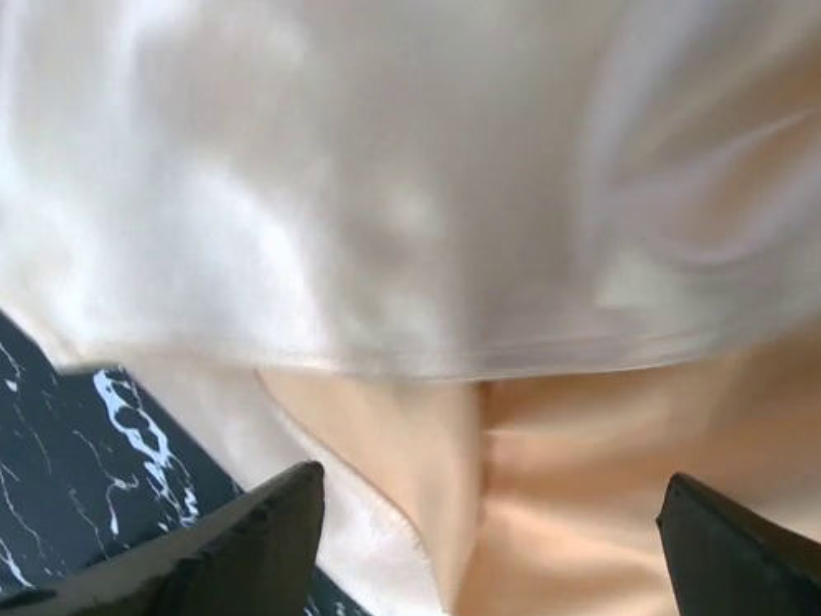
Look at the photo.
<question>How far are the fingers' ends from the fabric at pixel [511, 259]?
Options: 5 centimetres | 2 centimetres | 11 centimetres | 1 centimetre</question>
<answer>5 centimetres</answer>
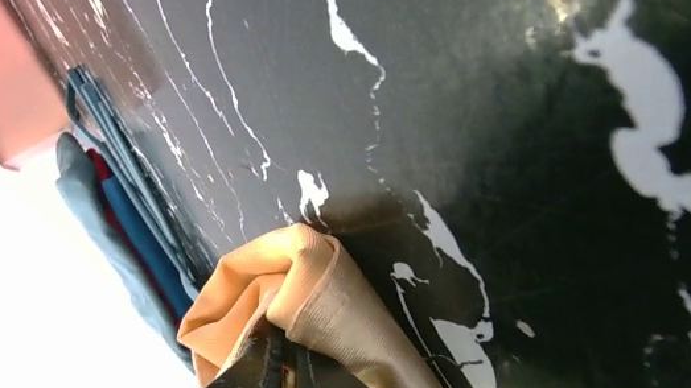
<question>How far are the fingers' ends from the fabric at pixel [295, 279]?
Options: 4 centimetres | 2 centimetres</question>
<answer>4 centimetres</answer>
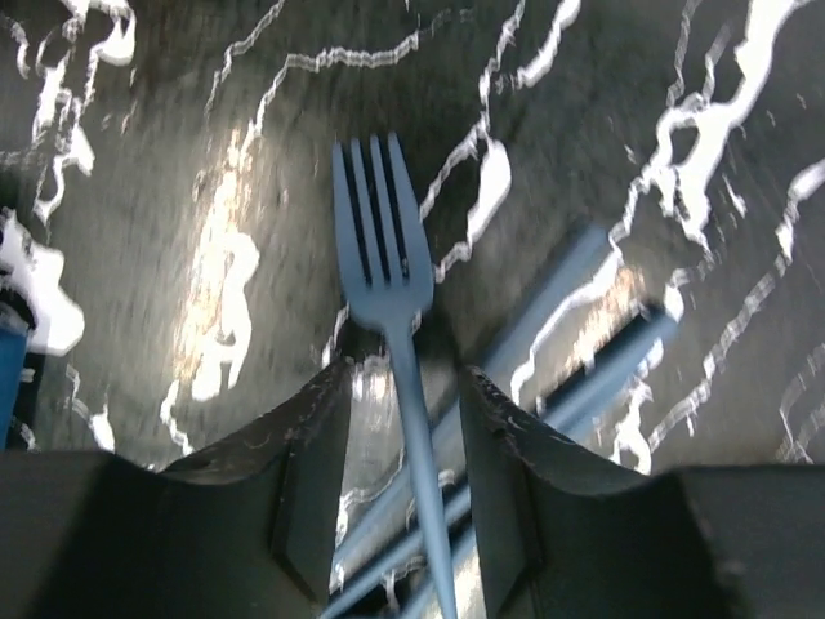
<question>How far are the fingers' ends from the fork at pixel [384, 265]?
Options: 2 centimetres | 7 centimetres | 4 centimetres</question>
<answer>4 centimetres</answer>
